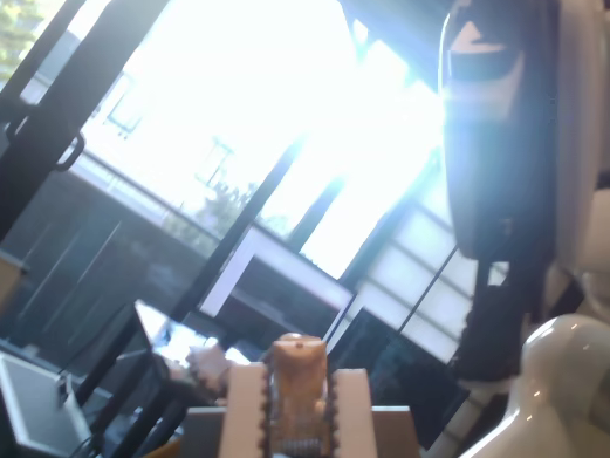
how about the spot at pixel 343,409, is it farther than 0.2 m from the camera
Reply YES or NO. NO
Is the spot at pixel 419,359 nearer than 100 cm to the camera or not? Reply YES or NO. NO
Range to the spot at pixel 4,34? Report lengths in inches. Around 100.0 in.
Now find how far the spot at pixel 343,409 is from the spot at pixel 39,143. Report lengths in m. I get 2.382 m.
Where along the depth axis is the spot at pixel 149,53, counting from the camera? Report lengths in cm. It's roughly 268.8 cm from the lens.
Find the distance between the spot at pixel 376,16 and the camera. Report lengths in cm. Close to 236.0 cm.
